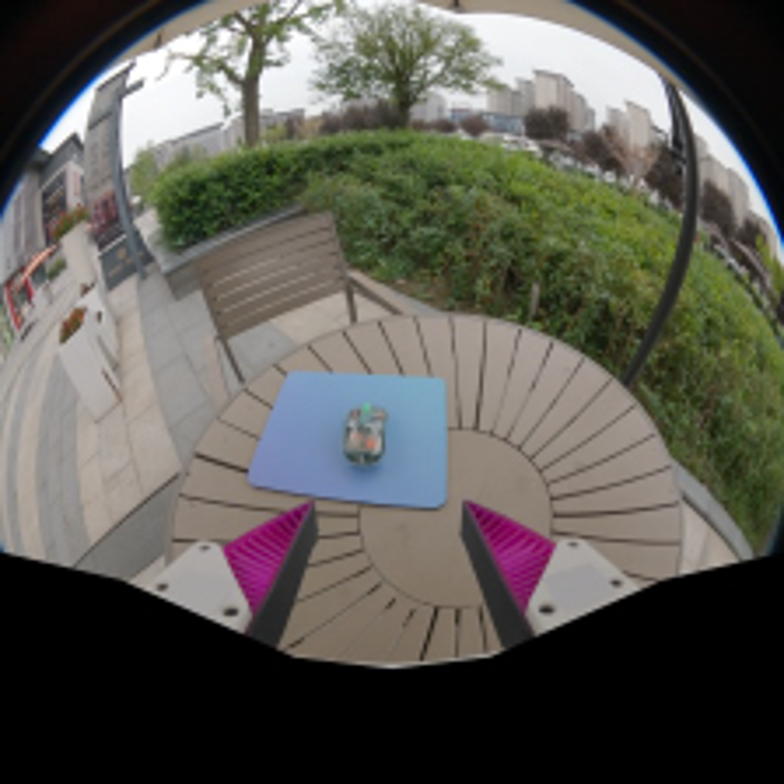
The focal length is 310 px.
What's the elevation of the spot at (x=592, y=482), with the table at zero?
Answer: 0.000 meters
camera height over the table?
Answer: 0.357 meters
